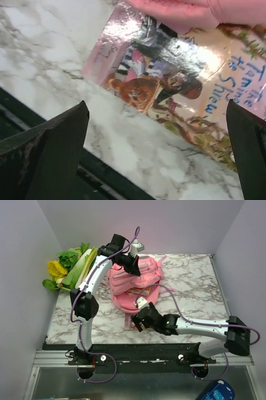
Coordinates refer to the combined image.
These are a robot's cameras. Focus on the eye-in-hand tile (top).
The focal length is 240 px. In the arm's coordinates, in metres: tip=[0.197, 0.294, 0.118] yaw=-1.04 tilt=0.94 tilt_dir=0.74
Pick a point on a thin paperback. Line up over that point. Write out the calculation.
Thin paperback: pixel (214, 84)
Going straight down, the gripper lands at: (186, 101)
Gap right in the image ≈ 0.027 m
Gap up in the image ≈ 0.017 m
Image right, in the arm's axes = (cos(yaw), sin(yaw)) = (cos(-1.04), sin(-1.04)) = (0.506, -0.862)
Image up, in the arm's axes = (-sin(yaw), cos(yaw)) = (0.862, 0.506)
Move = gap right × image right + gap up × image up = 0.027 × (0.506, -0.862) + 0.017 × (0.862, 0.506) = (0.028, -0.015) m
Target = tip + move = (0.197, 0.294) + (0.028, -0.015) = (0.225, 0.279) m
Distance to move = √(0.028² + (-0.015)²) = 0.032 m
Already lined up (within 0.02 m)? 0.032 ≥ 0.02, so no
